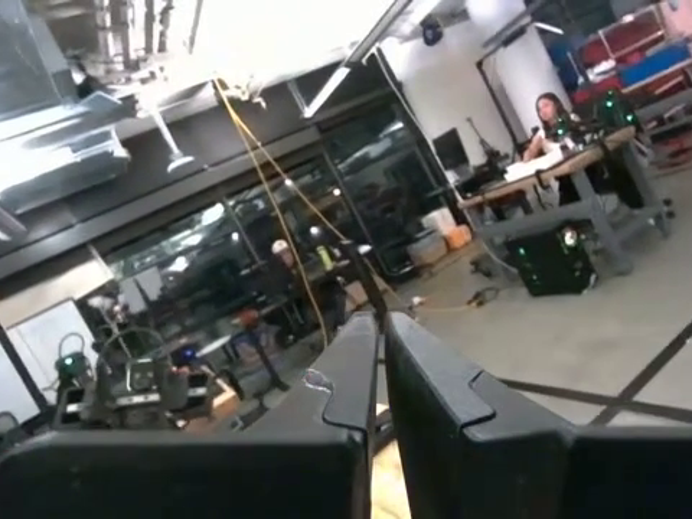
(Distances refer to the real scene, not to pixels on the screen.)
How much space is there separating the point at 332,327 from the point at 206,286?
1.345m

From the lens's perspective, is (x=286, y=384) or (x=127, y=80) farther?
(x=286, y=384)

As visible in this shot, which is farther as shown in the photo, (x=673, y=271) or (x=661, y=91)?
(x=661, y=91)

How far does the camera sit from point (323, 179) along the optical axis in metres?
5.279

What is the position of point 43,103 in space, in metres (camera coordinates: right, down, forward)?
(-1.688, -0.874, 2.577)

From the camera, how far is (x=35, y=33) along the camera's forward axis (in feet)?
6.905

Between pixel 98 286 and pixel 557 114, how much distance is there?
439.1cm

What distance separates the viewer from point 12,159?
3.396 m

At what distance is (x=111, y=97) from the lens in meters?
3.216

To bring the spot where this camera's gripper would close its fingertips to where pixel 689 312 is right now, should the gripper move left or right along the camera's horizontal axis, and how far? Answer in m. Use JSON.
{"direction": "right", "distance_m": 1.719}

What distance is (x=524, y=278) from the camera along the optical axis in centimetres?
355.3

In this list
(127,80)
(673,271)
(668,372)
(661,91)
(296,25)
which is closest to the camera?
(668,372)

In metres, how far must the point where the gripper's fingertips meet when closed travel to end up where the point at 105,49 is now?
3.482

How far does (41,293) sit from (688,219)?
5.584m

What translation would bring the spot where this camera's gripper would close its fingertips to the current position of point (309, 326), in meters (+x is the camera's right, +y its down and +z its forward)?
(-0.389, 0.669, 4.723)

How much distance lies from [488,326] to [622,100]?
193.4 centimetres

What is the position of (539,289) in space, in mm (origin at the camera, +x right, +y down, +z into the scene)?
(1434, 218, 3474)

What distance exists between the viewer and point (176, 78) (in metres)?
3.676

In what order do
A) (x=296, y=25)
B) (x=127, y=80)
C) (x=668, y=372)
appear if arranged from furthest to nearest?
(x=296, y=25), (x=127, y=80), (x=668, y=372)

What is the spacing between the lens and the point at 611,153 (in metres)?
3.280

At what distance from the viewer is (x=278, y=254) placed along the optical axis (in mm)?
4359

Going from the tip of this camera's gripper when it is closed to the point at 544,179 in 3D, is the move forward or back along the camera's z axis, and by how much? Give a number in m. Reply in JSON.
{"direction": "forward", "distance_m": 3.019}

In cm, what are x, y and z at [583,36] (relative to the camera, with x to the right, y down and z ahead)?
(231.7, -217.6, 453.3)

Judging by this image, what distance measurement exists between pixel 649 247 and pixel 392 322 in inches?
153.26

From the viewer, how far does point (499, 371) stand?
2771mm

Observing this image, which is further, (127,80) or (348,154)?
(348,154)

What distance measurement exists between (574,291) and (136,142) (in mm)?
4327
